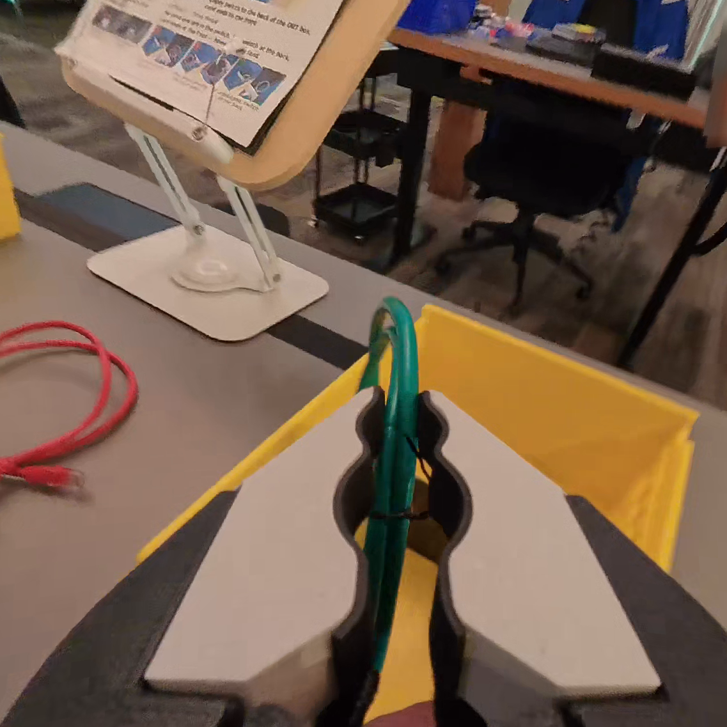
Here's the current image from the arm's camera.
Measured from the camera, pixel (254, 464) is 27.3 centimeters away.
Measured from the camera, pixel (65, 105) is 334.4 centimeters away.
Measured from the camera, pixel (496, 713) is 6.4 centimeters away.
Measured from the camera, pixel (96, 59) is 54.0 centimeters away.
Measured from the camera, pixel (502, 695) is 6.1 centimeters away.
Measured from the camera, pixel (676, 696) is 5.4 centimeters away.
